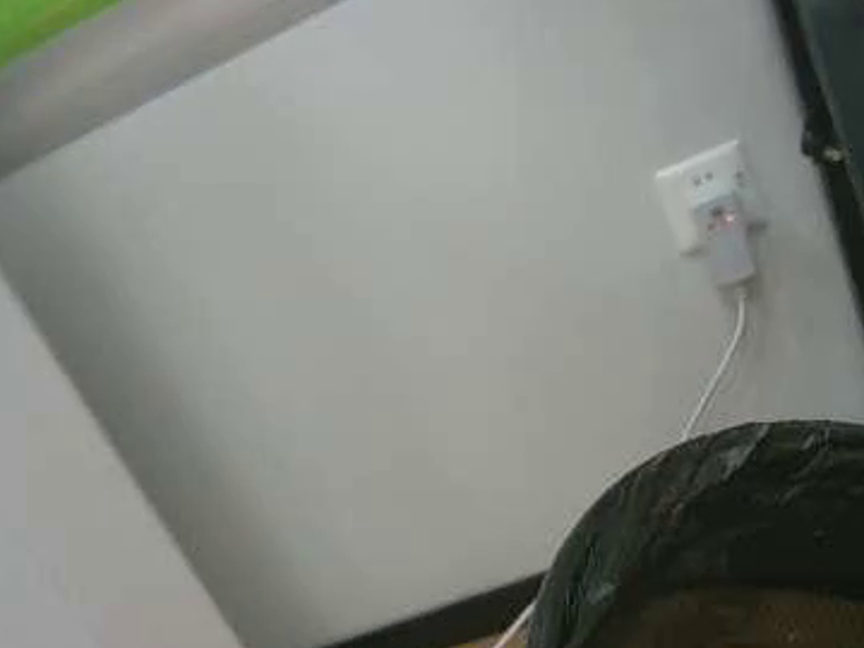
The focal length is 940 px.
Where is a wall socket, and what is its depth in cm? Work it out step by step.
Pixel: (714, 174)
Opposite edges: (666, 214), (749, 182)
Apparent size = sqrt((749 - 666)^2 + (214 - 182)^2) = 89 px
Physical size ≈ 8.2 cm
Depth = focal length * physical size / apparent size = 940 * 8.2 / 89 = 86.6 cm
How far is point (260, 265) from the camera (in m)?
0.961
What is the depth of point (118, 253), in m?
0.965
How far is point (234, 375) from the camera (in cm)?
101.7
